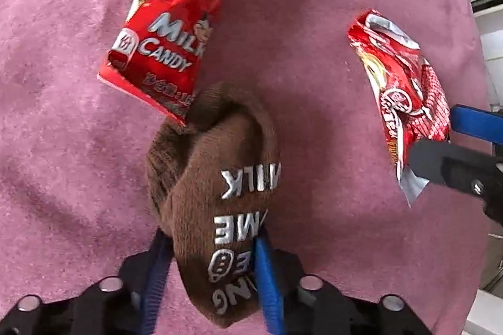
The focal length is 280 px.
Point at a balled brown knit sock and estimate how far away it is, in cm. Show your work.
Position in the image: (215, 169)
Opposite edges: (149, 192), (266, 212)
Apparent size = √((266 - 149)² + (212 - 192)²) = 119 px
Actual size ≈ 4.5 cm
Distance = focal length · actual size / apparent size = 280 · 4.5 / 119 = 10.6 cm
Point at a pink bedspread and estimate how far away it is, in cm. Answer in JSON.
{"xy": [0, 200], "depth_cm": 9.7}
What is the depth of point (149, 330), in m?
0.069
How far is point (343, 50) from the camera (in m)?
0.126
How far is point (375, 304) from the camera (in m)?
0.067
